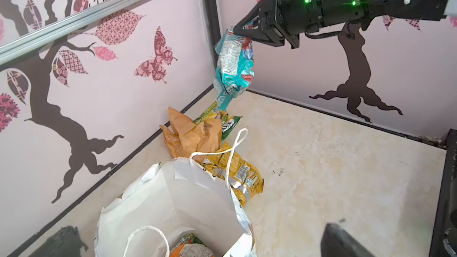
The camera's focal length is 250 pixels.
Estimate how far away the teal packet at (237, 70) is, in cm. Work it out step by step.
True size ≈ 6.7 cm
Opposite edges: (216, 69), (253, 71)
Size in pixels = √((253 − 216)² + (71 − 69)²) = 37 px
Distance from the camera = focal length × true size / size in pixels = 250 × 6.7 / 37 = 45.3 cm
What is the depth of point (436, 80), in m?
0.599
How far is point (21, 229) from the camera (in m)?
0.647
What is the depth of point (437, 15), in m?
0.277
